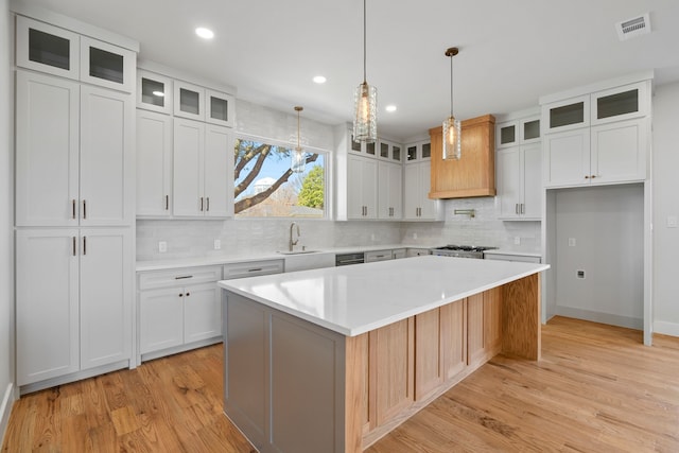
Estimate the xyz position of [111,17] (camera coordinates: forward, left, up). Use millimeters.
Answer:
(2531, 1722, 1581)

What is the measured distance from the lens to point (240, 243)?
13.8ft

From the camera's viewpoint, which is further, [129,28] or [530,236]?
[530,236]

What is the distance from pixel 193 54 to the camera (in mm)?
3072

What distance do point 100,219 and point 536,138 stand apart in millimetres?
5074

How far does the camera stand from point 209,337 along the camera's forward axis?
342 cm

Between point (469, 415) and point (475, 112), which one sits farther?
point (475, 112)

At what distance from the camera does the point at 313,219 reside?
501 cm

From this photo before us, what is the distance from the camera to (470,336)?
2.76 meters

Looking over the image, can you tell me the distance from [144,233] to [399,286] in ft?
9.17

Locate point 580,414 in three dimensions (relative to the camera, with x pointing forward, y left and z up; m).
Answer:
(2.21, -1.60, -1.24)

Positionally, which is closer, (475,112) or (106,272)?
(106,272)

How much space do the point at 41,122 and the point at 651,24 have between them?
4.68 metres

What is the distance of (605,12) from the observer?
8.04 feet

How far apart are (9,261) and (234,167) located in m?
2.32

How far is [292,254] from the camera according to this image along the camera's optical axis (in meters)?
4.19

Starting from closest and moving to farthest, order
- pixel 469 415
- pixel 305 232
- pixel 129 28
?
pixel 469 415 → pixel 129 28 → pixel 305 232

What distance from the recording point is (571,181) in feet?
12.9

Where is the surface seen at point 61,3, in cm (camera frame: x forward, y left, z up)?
(238, 198, 158)

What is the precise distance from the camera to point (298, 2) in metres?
2.37

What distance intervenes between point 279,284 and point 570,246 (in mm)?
4239

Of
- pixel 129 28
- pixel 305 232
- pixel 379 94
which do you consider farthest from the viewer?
pixel 305 232

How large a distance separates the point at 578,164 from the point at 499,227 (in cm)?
148
